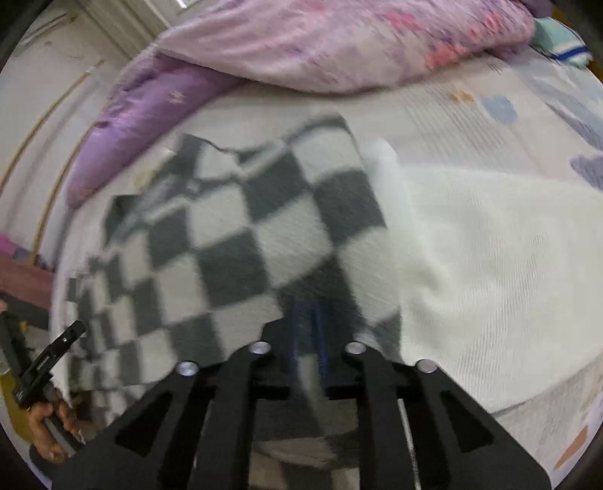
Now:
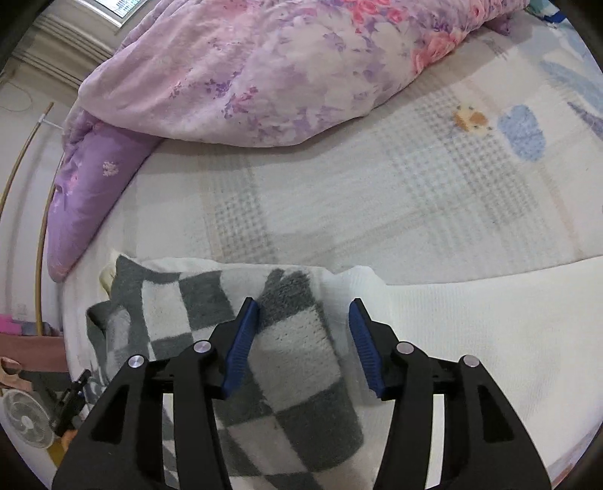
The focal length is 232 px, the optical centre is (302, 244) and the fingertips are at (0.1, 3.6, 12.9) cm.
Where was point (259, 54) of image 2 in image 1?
[331, 36]
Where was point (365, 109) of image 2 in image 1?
[391, 79]
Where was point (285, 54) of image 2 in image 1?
[348, 38]
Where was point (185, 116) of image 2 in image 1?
[268, 63]
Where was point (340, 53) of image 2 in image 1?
[381, 43]
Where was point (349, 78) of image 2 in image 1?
[384, 59]
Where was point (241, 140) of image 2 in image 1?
[307, 83]
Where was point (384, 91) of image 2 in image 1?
[405, 72]
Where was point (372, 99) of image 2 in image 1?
[397, 75]
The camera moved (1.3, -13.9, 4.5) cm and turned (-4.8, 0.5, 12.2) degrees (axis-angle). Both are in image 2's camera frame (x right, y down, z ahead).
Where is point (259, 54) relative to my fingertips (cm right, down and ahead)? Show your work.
In image 1: (331, 36)
Lens distortion: too large to triangulate
Estimated depth ≈ 15.2 cm
Right of the camera ≈ -3.9 cm
Down from the camera ≈ -17.0 cm
Offset = (right, down, depth) − fingertips = (-3.9, -17.0, 15.2) − (0.1, 3.6, 12.9) = (-4.0, -20.6, 2.3) cm
Between the fingers? no
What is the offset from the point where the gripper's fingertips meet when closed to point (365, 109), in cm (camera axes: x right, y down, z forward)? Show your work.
In image 1: (391, 79)
Lens distortion: too large to triangulate
Estimated depth ≈ 17.1 cm
Right of the camera ≈ 5.5 cm
Down from the camera ≈ -11.8 cm
Offset = (right, down, depth) − fingertips = (5.5, -11.8, 17.1) − (0.1, 3.6, 12.9) = (5.4, -15.4, 4.2) cm
Between the fingers? no
